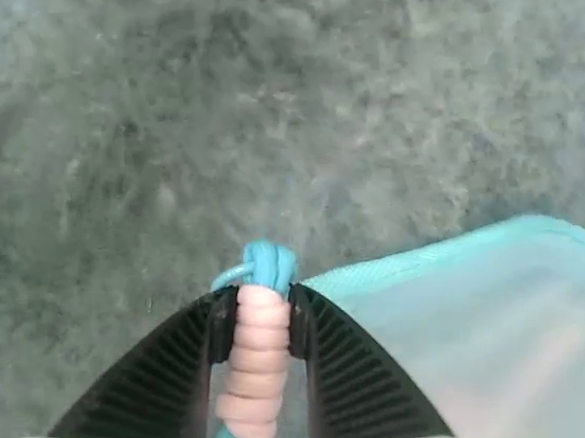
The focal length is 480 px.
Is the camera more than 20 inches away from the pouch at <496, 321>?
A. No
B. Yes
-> A
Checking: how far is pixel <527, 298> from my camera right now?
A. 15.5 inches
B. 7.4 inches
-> B
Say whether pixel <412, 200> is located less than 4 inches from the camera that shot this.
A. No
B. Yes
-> A
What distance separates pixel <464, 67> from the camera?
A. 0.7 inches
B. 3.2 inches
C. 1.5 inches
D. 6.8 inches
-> D
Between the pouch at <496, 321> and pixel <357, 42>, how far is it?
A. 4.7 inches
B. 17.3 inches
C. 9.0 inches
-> A
